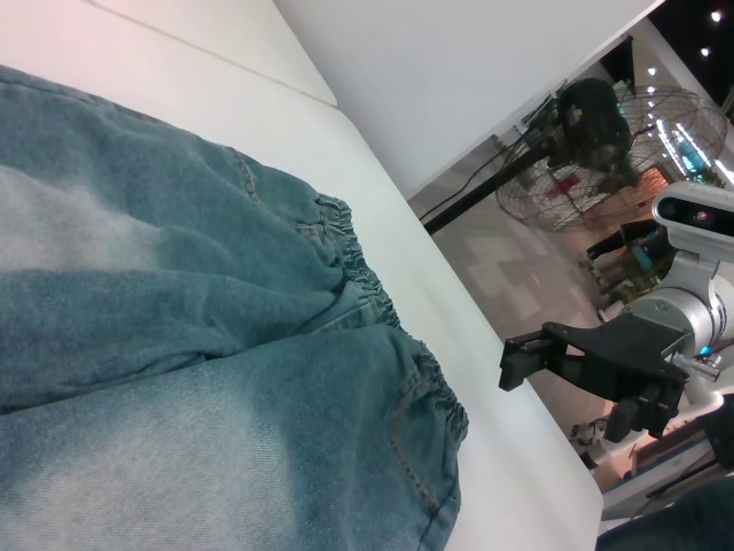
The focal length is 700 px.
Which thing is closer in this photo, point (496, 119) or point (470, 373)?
point (470, 373)

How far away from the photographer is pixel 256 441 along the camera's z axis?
348mm

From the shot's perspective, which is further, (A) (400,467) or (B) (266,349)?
(A) (400,467)

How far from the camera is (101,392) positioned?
272mm

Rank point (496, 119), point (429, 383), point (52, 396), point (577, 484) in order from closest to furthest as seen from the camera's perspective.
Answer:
1. point (52, 396)
2. point (429, 383)
3. point (577, 484)
4. point (496, 119)

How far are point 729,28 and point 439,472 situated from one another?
6.64 meters

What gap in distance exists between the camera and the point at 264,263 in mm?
484

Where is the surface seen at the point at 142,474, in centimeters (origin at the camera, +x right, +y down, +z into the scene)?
(-8.7, 7.8, 28.2)

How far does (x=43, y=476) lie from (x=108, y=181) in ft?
0.64

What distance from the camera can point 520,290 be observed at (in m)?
3.85

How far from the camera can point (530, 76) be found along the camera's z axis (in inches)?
34.49

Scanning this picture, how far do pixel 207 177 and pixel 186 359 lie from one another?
6.42 inches

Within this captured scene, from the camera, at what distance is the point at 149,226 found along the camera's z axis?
39.1cm

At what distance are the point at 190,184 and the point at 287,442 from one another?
0.581ft

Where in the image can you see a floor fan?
(598, 126)

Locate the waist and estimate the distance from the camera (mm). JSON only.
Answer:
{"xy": [371, 286], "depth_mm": 561}

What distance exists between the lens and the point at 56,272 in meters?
0.30

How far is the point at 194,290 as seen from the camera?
0.36 m

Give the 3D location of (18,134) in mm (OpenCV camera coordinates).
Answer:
(-169, -72, 352)
